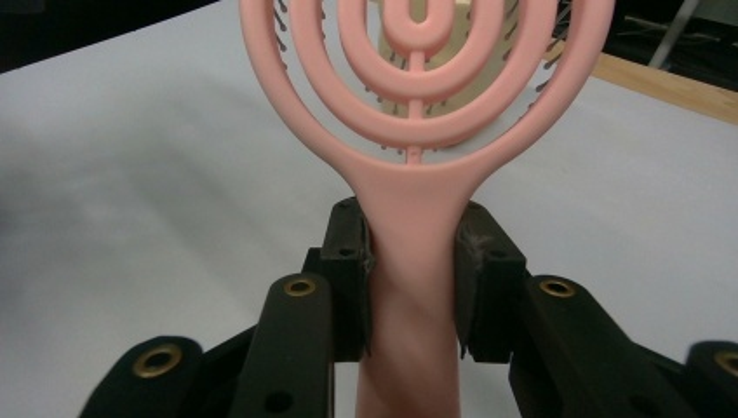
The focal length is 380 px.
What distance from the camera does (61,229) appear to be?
0.846 ft

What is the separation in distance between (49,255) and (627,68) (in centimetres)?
54.1

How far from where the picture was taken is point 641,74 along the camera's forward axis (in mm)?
395

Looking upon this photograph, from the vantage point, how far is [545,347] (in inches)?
2.38

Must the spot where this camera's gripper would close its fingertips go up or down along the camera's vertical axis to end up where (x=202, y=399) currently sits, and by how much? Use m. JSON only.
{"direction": "down", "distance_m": 0.023}

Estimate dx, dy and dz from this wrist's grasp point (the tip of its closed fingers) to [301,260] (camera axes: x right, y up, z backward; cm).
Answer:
(-5.0, -2.5, -12.1)

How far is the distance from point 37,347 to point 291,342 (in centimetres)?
22.9

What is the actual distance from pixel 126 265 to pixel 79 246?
0.042 metres

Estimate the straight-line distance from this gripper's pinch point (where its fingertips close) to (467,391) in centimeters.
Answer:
11.3

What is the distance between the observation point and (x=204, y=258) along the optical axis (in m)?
0.237

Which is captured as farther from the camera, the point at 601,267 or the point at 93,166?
the point at 93,166

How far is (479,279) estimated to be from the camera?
0.073m

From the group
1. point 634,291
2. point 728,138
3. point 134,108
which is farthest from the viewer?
point 134,108

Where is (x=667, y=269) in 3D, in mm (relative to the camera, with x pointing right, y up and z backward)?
(175, -35, -219)

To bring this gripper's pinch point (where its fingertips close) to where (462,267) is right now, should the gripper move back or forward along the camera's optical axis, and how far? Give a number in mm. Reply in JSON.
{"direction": "back", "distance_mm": 31}

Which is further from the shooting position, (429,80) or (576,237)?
(576,237)

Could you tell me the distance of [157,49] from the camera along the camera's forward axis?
430 millimetres

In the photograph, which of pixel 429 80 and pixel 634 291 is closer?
pixel 429 80

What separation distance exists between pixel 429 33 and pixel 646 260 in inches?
8.78

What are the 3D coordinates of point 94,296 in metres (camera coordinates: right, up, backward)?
(-0.162, -0.052, -0.222)

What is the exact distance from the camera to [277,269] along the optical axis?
0.754 ft

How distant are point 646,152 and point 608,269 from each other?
12.4cm

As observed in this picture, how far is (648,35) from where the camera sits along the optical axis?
64.71 inches

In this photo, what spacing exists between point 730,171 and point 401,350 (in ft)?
1.043

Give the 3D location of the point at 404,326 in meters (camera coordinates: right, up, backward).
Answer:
(0.008, -0.027, -0.086)

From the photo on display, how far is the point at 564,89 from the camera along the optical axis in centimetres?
7.7

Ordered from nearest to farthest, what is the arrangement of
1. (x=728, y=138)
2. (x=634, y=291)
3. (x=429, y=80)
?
(x=429, y=80) < (x=634, y=291) < (x=728, y=138)
